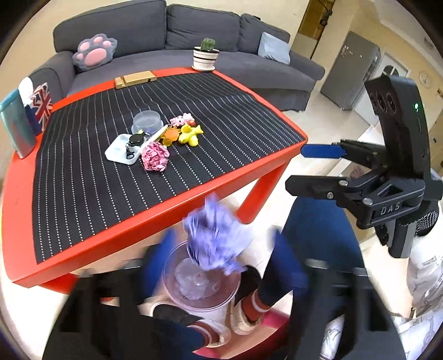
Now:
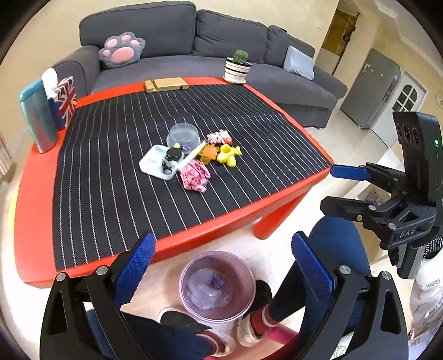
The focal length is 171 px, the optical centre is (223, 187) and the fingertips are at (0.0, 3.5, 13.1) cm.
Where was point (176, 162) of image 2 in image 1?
[138, 147]
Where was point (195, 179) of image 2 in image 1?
[154, 159]
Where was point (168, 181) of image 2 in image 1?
[131, 165]
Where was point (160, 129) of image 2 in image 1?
[126, 120]
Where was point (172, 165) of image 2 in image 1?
[135, 150]
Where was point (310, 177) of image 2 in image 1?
[280, 151]
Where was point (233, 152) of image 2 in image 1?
[194, 131]
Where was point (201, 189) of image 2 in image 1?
[161, 168]
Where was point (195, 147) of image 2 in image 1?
[156, 131]
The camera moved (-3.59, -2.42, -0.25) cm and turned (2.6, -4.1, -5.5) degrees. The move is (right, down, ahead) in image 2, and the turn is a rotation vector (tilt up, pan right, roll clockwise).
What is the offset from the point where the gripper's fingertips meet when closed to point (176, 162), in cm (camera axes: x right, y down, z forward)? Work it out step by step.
In image 1: (138, 147)
Lens distortion: too large to triangulate
Depth by eye ~ 24.7 cm
Right of the camera ~ -7.0 cm
Down from the camera ~ -3.7 cm
From the fingertips = (right, down, depth) - fingertips = (-7.0, -3.7, 24.7) - (0.0, 3.5, 13.1) = (-7.0, -7.2, 11.6) cm
Would the fingertips close on that exact spot? no
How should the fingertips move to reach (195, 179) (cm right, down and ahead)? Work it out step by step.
In image 1: (154, 159)
Lens distortion: too large to triangulate
Depth by eye ~ 22.3 cm
Right of the camera = (x - centre x) * depth / focal length = (195 - 223) * 22.3 / 171 = -3.7 cm
Down from the camera = (y - centre y) * depth / focal length = (179 - 187) * 22.3 / 171 = -1.0 cm
From the fingertips = (right, down, depth) - fingertips = (-3.7, -1.0, 22.3) - (0.0, 3.5, 13.1) = (-3.7, -4.5, 9.2) cm
Would the fingertips close on that exact spot? no
